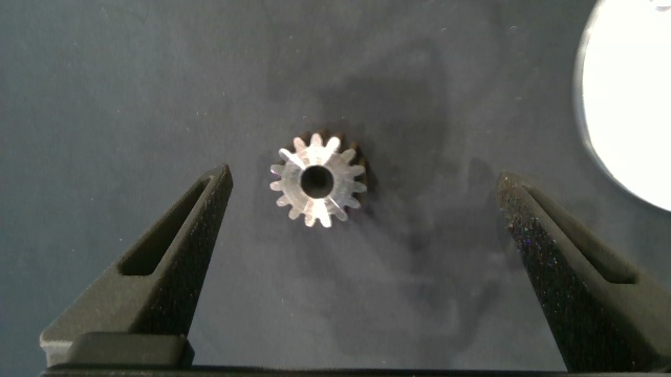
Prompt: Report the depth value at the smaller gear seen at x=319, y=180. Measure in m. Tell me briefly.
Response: Somewhere near 0.153 metres.

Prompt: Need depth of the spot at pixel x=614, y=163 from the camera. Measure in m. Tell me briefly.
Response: Somewhere near 0.153 metres.

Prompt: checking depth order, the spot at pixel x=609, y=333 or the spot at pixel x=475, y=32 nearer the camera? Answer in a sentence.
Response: That would be the spot at pixel x=609, y=333.

